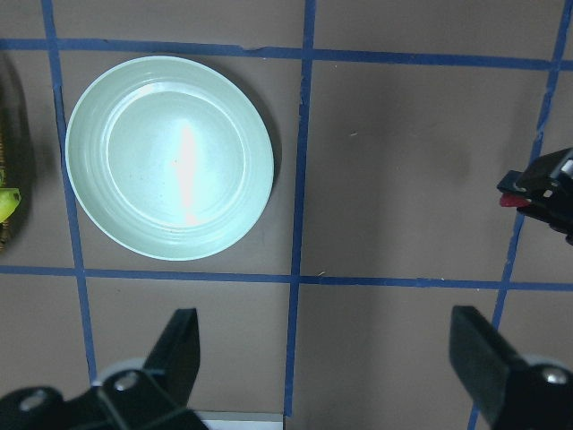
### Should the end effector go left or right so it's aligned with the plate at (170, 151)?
For the plate at (170, 151), it's left.

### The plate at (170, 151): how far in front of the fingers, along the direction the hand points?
Estimated 272 millimeters.

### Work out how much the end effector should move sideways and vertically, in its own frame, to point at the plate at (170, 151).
It's 141 millimeters to the left and 45 millimeters up.

